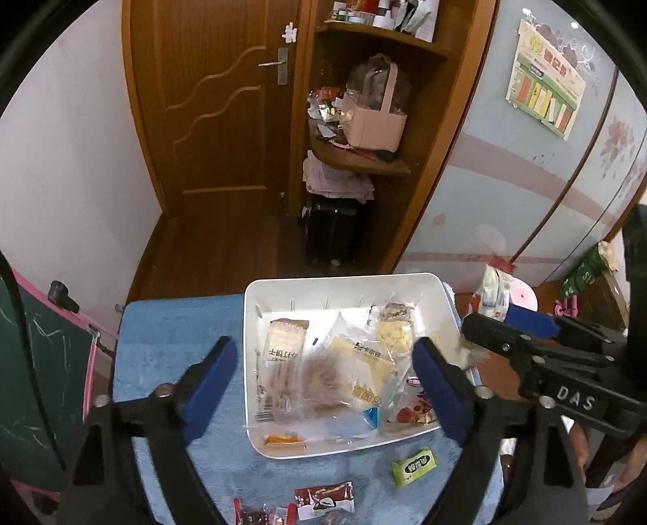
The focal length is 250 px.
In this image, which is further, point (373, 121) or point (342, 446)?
point (373, 121)

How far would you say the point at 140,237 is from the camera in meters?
1.100

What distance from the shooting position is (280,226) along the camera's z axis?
1.444 meters

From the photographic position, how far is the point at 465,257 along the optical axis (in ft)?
3.317

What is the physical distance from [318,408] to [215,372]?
24.0 centimetres

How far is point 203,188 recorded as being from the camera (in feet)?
4.213

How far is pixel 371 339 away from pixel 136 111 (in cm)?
142.3

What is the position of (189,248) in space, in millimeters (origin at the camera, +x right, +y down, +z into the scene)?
(-763, -150, 1285)

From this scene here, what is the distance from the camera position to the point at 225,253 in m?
1.296

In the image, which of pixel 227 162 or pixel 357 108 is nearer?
pixel 357 108

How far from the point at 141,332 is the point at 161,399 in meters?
0.401

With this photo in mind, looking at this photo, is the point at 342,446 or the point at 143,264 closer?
the point at 342,446

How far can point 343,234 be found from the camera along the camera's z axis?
1113 millimetres

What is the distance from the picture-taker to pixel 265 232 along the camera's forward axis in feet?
4.620

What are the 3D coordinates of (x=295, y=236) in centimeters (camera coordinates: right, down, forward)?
(-14.9, -21.9, 141.6)

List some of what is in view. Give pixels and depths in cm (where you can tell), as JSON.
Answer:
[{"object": "snack packets", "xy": [347, 371], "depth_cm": 32.6}, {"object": "wood floor", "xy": [227, 250], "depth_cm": 130.4}, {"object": "green candy", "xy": [414, 465], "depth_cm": 26.8}, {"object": "blue cloth", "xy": [170, 335], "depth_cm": 36.2}, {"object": "white tray", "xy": [259, 363]}]

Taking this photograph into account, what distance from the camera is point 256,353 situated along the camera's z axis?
1.151 feet

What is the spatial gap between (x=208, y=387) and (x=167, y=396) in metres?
0.018
